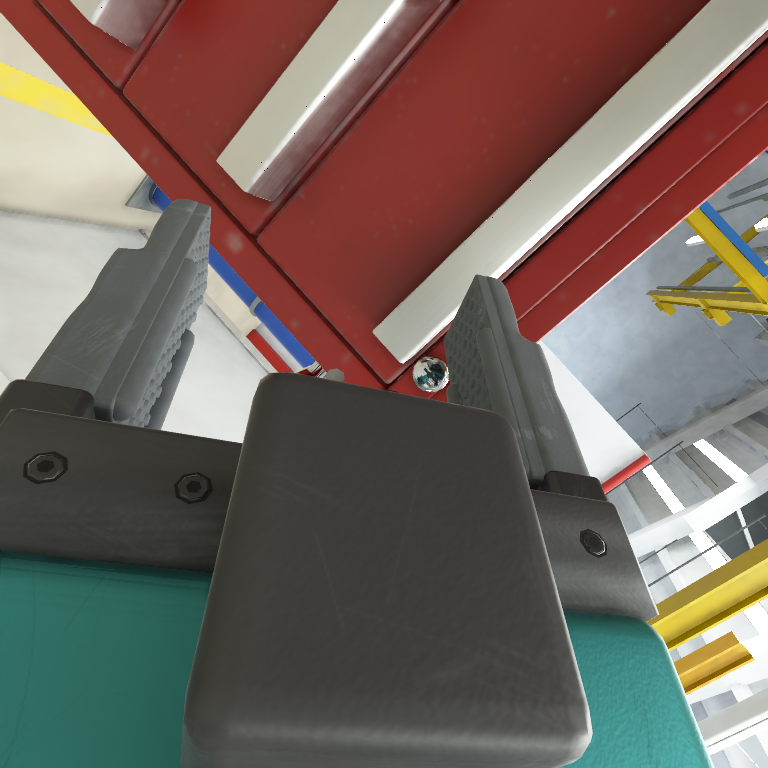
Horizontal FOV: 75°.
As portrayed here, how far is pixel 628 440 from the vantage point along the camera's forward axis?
12.505ft

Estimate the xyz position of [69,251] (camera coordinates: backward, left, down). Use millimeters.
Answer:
(-1635, 1027, -432)

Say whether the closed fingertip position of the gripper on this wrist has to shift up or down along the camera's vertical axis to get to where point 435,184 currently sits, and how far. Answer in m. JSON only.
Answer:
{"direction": "up", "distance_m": 0.079}

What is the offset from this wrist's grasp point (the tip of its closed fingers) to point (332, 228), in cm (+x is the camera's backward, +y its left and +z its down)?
(-14.2, 1.7, -6.0)

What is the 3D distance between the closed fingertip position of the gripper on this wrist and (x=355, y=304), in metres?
0.148

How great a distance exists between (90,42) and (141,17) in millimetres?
46

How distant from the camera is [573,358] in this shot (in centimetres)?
1329.0

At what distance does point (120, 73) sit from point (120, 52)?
12mm

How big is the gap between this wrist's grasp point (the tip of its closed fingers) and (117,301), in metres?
0.069

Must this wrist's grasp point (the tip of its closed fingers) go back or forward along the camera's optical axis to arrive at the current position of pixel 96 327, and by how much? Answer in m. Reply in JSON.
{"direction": "back", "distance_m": 0.061}

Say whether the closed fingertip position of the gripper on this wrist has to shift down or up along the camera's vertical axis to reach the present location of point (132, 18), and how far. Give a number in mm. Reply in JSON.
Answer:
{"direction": "up", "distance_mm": 178}

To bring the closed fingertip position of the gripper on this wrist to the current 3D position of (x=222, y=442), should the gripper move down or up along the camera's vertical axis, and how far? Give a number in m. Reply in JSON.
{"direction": "down", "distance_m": 0.040}

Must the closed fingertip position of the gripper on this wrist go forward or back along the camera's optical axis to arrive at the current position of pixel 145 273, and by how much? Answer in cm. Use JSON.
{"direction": "back", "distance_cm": 4.7}

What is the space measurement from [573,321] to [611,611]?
1404.6 centimetres

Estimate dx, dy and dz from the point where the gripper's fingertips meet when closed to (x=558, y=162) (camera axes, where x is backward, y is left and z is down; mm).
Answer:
(-76, -94, -70)

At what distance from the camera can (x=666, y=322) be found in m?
12.598

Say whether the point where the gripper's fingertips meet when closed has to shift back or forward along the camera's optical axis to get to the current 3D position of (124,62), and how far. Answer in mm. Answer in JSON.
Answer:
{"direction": "forward", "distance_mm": 153}

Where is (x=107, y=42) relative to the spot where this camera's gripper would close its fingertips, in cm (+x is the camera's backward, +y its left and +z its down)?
(-15.3, 15.7, -17.8)

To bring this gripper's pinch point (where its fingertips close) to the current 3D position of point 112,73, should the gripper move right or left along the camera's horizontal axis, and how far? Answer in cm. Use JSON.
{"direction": "left", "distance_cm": 15.5}

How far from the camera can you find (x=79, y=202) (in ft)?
5.664
